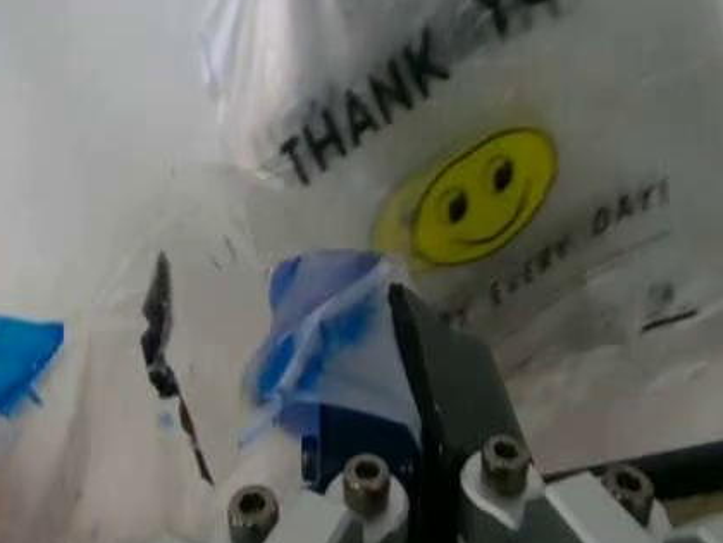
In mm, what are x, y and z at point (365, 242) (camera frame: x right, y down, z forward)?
(2, -17, 438)

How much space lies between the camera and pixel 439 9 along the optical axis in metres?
0.37

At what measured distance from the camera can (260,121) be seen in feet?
1.41

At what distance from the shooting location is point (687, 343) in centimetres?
42.3

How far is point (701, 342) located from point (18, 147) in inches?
24.40

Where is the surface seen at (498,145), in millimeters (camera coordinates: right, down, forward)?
(93, -65, 398)

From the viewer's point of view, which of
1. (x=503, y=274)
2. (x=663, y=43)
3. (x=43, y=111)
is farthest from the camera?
(x=43, y=111)

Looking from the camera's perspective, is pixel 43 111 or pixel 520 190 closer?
pixel 520 190

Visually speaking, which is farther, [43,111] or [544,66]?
[43,111]

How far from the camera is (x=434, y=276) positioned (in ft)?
1.43

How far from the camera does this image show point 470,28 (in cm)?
37.5

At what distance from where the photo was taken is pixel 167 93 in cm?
48.4

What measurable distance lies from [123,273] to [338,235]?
28.6 centimetres

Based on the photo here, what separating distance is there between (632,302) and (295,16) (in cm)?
29.1

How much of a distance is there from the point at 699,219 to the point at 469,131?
160mm

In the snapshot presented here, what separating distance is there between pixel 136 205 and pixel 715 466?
0.60 meters

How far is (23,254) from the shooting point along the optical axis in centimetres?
61.5

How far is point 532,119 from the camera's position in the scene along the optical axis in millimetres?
389

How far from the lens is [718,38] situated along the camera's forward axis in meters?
0.34

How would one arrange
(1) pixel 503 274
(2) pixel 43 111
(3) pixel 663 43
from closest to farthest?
(3) pixel 663 43 < (1) pixel 503 274 < (2) pixel 43 111

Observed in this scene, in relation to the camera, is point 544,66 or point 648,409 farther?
point 648,409

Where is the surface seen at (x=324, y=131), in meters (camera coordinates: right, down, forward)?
(-0.029, -0.076, 0.415)

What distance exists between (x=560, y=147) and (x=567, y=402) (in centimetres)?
16.3
